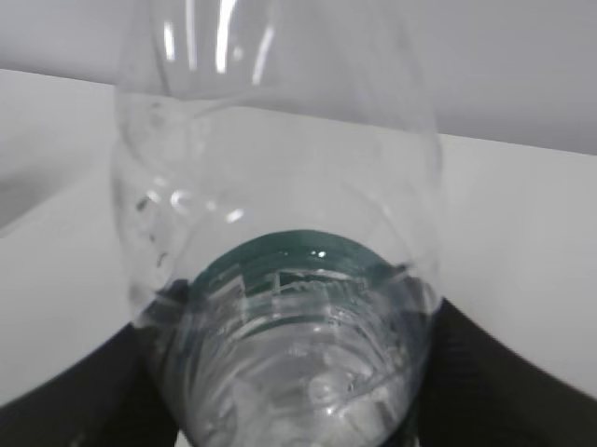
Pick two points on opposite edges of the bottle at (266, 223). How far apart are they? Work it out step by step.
True span ≈ 19.5 cm
Edges: (117, 223), (433, 223)
Span in the image = 433 − 117 = 316 px
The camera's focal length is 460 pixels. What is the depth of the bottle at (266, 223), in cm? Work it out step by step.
Depth = focal length × true span / span in the image = 460 × 19.5 / 316 = 28.4 cm
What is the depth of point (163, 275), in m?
0.25
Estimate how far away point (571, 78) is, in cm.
28.2
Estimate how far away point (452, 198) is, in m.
0.26
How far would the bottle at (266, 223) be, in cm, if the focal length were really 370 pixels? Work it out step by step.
Depth = focal length × true span / span in the image = 370 × 19.5 / 316 = 22.8 cm
